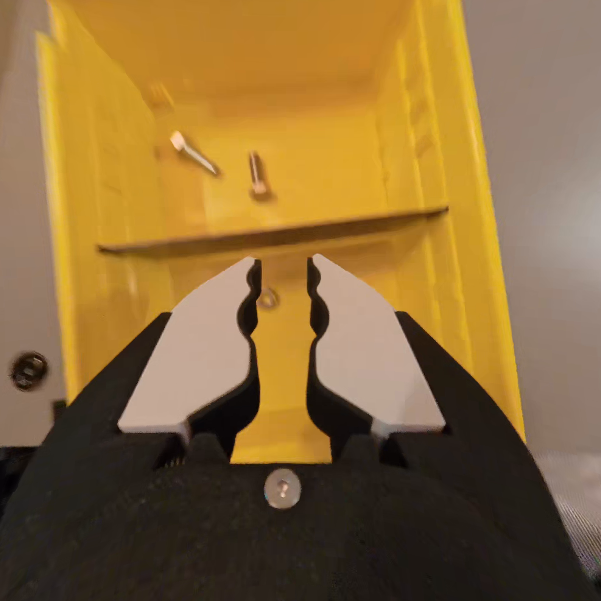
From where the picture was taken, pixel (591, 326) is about 0.259 metres away.
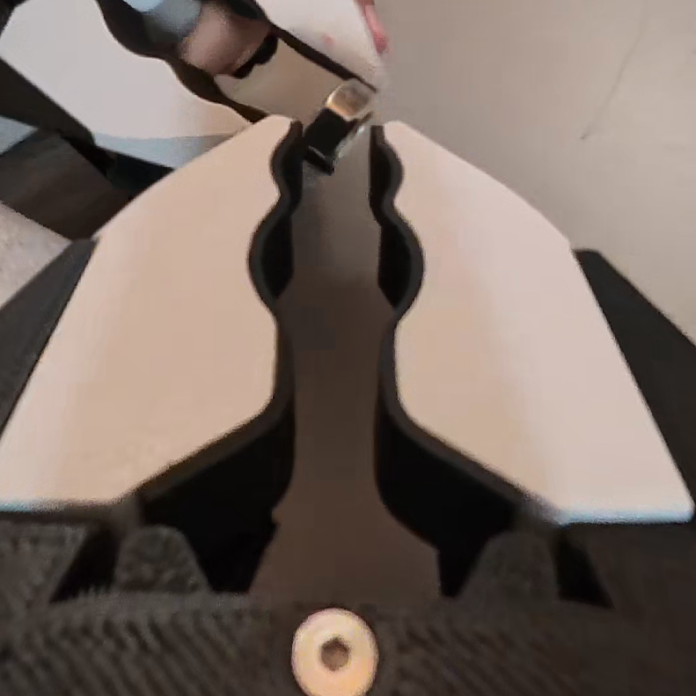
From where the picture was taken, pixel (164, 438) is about 0.074 metres away.
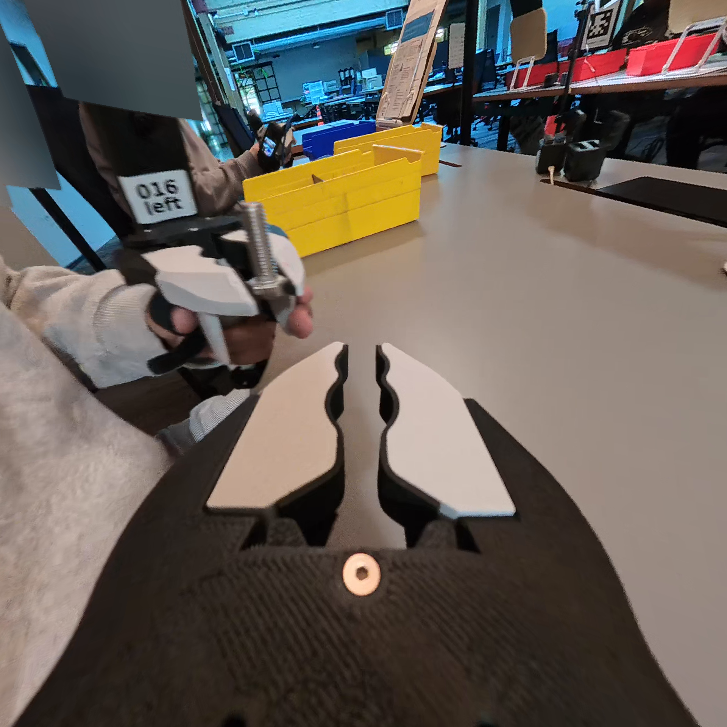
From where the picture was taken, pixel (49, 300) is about 0.271 metres away.
